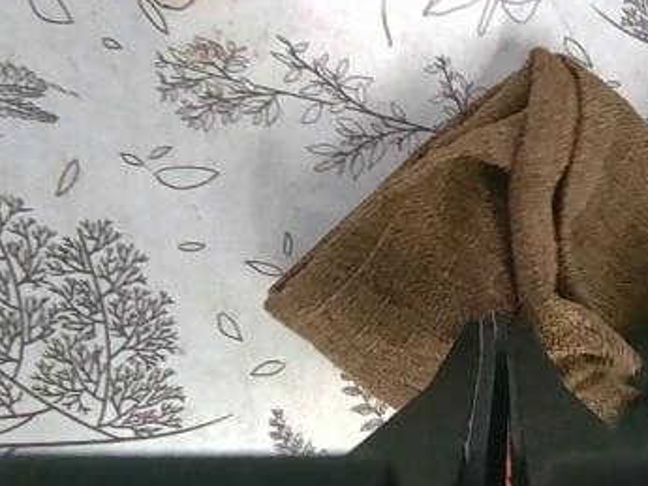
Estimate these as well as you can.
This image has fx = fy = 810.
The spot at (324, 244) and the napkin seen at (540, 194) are 4.2 centimeters apart.
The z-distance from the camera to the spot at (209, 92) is 16.6 centimeters.
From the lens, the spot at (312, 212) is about 17.3 centimeters away.
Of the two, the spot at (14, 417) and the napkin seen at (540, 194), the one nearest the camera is the napkin seen at (540, 194).
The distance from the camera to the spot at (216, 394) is 17.8 centimeters.
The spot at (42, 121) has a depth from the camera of 16.4 centimeters.
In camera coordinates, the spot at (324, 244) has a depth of 15.7 centimeters.
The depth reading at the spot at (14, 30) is 16.0 centimeters.
